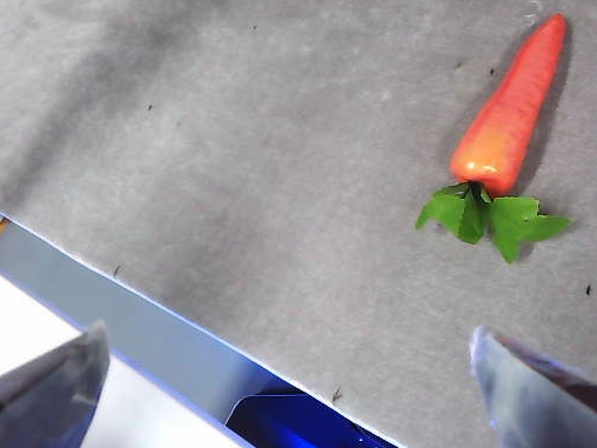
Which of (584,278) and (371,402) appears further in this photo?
(371,402)

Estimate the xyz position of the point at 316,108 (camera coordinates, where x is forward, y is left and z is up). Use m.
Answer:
(0.423, -0.014, 0.091)

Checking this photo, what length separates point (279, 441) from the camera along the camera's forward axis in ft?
3.287

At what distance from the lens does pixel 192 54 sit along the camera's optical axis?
19.65 inches

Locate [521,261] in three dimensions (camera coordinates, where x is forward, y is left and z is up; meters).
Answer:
(0.327, -0.137, -0.023)

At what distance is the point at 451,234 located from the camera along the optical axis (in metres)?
0.349

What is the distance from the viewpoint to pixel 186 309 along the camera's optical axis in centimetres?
40.9

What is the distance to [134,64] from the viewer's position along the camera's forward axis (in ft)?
1.729

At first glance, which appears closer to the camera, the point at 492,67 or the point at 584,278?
the point at 584,278

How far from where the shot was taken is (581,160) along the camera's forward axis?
0.333 m

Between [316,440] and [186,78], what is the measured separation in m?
0.729

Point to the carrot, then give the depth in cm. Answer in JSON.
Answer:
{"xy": [509, 112], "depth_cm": 33.6}

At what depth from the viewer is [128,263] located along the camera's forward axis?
446mm

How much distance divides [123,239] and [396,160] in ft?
0.789

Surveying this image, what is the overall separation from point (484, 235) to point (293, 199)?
141 mm

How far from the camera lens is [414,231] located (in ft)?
1.182

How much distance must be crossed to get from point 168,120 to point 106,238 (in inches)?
4.70

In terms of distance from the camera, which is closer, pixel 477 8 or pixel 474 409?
pixel 474 409
